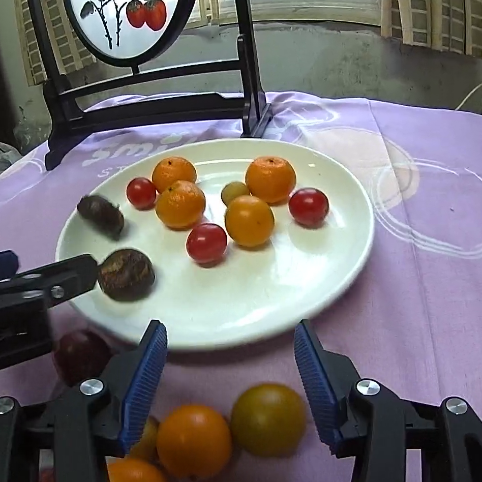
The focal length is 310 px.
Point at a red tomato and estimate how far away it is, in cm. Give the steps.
Location: (307, 203)
Edge pixels: (295, 192), (323, 220)
Apparent size = √((323 − 295)² + (220 − 192)²) = 40 px
Physical size ≈ 3.1 cm
Depth = focal length × physical size / apparent size = 310 × 3.1 / 40 = 24.0 cm
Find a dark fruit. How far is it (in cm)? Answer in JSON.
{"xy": [126, 272], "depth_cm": 20.5}
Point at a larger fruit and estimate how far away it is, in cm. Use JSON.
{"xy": [194, 442], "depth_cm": 11.9}
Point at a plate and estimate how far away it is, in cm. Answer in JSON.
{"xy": [259, 293], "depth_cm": 20.8}
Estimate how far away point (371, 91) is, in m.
0.85
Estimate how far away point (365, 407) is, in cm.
6.7
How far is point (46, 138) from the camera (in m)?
1.23
